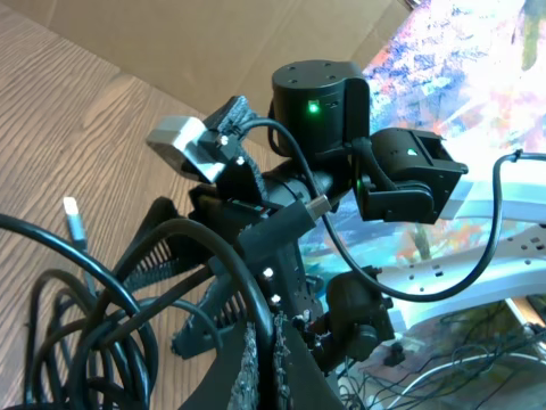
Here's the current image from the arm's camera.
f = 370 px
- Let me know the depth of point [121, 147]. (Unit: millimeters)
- 603 millimeters.
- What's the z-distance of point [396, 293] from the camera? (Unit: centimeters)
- 38.4 centimeters.
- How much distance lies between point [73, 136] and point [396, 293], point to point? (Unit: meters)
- 0.504 meters.
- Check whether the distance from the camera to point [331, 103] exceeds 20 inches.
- No.
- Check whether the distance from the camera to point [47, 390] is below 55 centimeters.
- Yes.
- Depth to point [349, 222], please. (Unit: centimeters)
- 109.6 centimeters.
